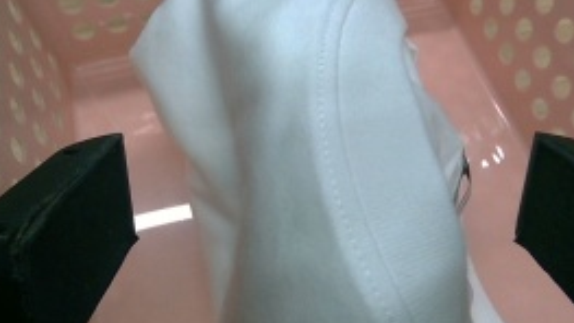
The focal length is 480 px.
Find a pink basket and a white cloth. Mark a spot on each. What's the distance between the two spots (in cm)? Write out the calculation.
Pink basket: pixel (561, 51), depth: about 18.0 cm
White cloth: pixel (315, 136), depth: about 10.0 cm
Gap across the image: about 10.5 cm
Depth gap = 18.0 - 10.0 = 8.0 cm
Distance = sqrt(gap across the image^2 + depth gap^2) = sqrt(10.5^2 + 8.0^2) = 13.2 cm
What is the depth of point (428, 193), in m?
0.10
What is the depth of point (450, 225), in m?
0.10
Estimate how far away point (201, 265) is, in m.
0.18
